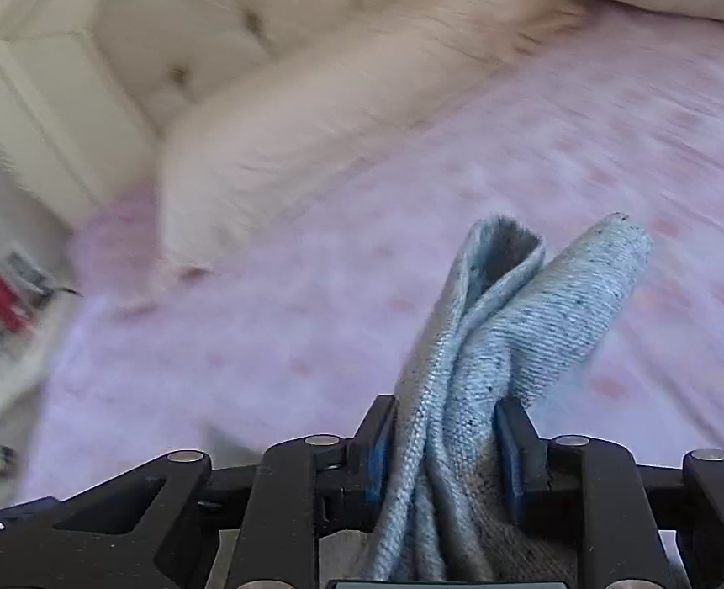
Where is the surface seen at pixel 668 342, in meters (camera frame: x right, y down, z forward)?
(0.145, 0.024, 0.275)

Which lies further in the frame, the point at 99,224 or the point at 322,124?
the point at 99,224

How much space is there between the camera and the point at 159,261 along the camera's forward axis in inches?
28.86

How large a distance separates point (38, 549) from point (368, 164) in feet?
2.091

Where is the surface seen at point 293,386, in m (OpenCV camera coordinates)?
(-0.047, 0.062, 0.425)

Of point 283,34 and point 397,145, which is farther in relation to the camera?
point 283,34

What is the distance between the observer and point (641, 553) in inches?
2.44

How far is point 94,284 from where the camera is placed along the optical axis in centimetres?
94.0

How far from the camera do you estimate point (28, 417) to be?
36.77 inches

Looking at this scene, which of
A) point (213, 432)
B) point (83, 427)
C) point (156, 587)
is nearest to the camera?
point (156, 587)

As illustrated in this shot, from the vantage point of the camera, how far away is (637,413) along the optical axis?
25.6cm

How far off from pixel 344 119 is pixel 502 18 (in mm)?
222

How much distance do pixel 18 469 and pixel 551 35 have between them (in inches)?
42.72

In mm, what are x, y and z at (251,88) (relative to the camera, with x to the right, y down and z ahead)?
(-158, -280, 832)

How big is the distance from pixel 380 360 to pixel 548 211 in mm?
152

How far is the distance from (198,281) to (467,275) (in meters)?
0.571

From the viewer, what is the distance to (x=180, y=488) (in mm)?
83

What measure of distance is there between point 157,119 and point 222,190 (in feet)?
1.322

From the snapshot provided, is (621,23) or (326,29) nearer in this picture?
(621,23)

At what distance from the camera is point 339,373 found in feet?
1.333

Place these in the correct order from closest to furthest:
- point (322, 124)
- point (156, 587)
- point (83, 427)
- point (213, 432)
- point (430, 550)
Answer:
point (156, 587), point (430, 550), point (213, 432), point (83, 427), point (322, 124)

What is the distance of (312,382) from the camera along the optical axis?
1.364 ft

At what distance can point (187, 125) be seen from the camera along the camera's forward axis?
835 millimetres
